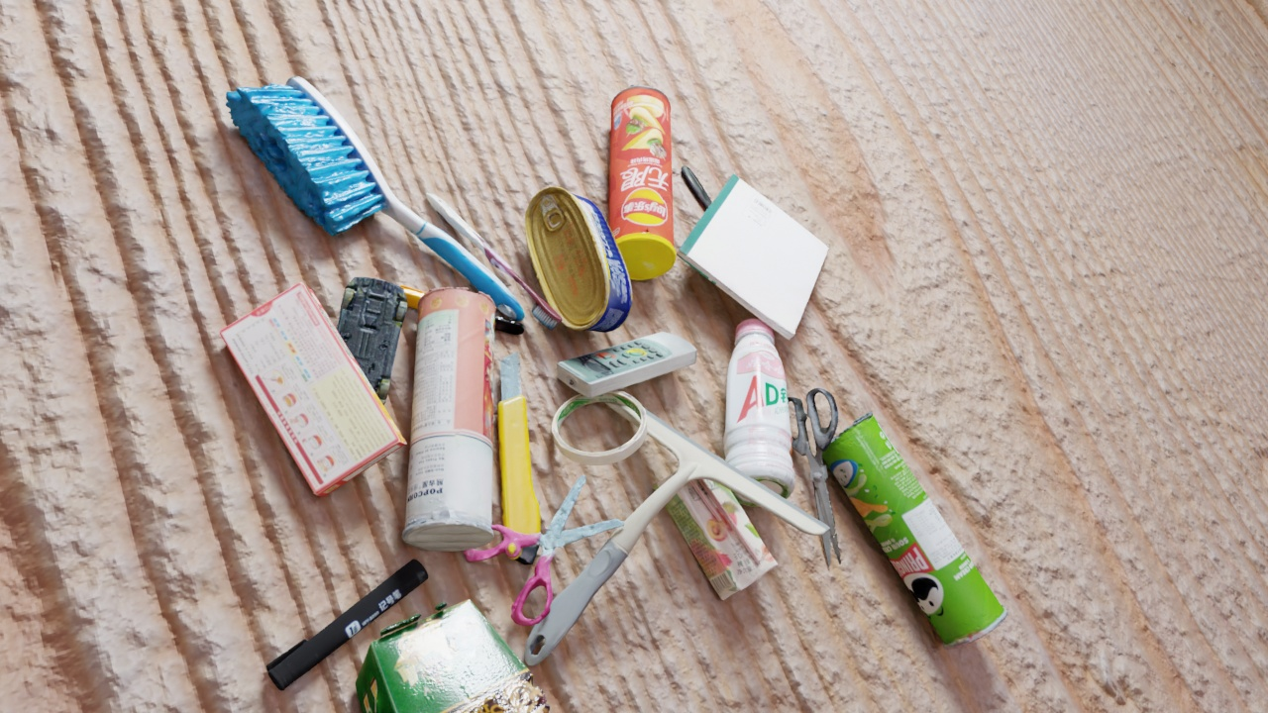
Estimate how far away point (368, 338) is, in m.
0.754
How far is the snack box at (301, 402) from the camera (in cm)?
72.2
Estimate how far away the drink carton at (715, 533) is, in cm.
83.4
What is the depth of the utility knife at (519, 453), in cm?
79.6
